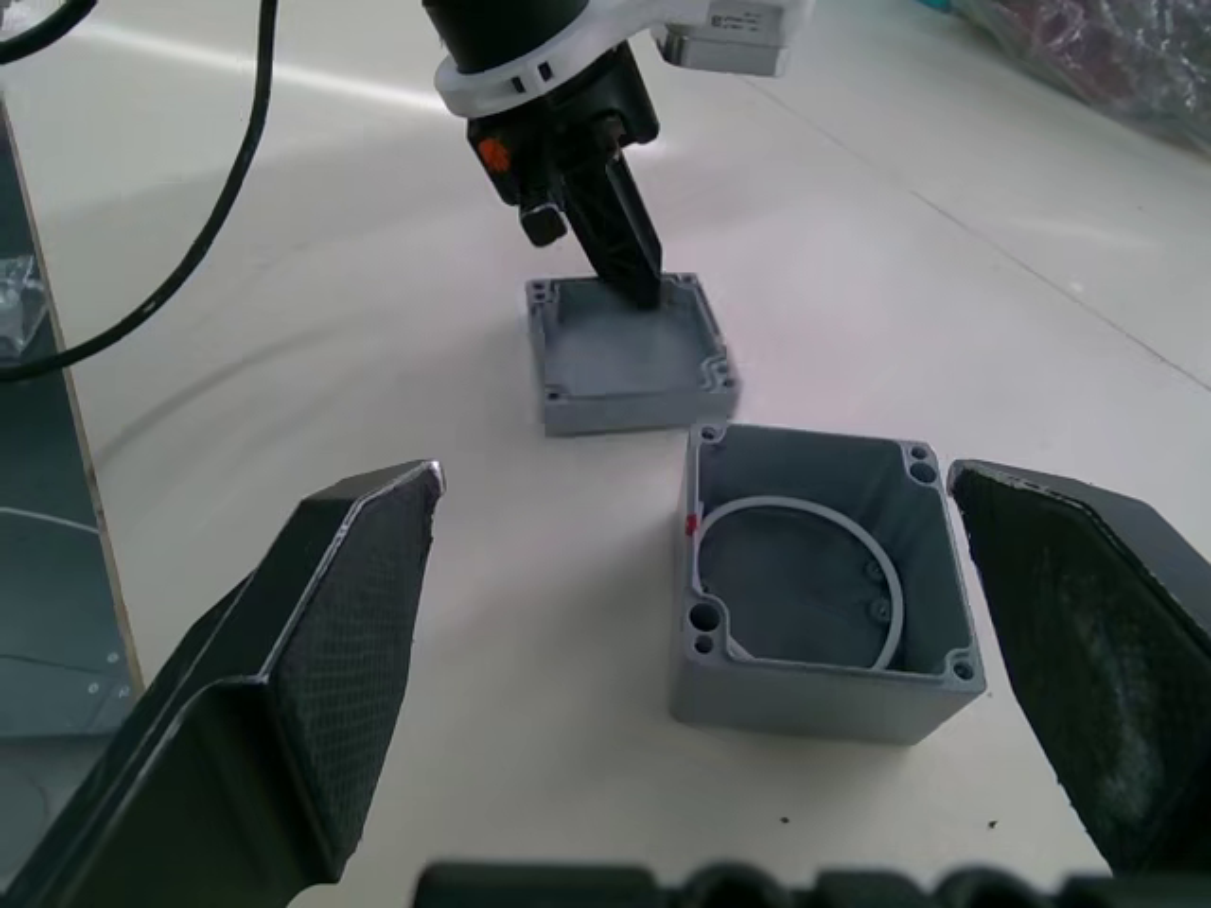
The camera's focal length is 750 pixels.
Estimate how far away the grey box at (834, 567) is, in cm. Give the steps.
Real size: about 8.0 cm
Endpoints: (819, 734), (847, 436)
Size in the image = sqrt((847 - 819)^2 + (734 - 436)^2) = 299 px
Depth = focal length * real size / size in the image = 750 * 8.0 / 299 = 20.1 cm
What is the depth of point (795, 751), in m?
0.192
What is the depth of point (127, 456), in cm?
23.8
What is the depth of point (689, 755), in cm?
18.8
